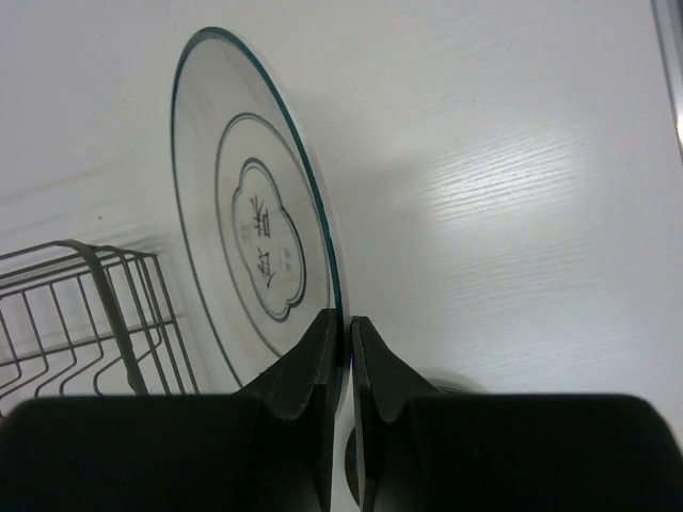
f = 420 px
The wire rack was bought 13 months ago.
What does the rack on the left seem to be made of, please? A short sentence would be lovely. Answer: The rack seems to be made of metal wire.
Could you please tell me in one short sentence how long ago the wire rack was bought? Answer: The wire rack was bought 13 months ago.
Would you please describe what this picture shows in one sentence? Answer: A gripper holds a clear round plate with a design in its center above a pale, shiny surface, with a wire rack off to the left.
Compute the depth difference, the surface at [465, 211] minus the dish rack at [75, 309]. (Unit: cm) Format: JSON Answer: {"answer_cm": -6.2}
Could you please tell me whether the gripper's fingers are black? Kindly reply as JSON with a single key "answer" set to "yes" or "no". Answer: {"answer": "yes"}
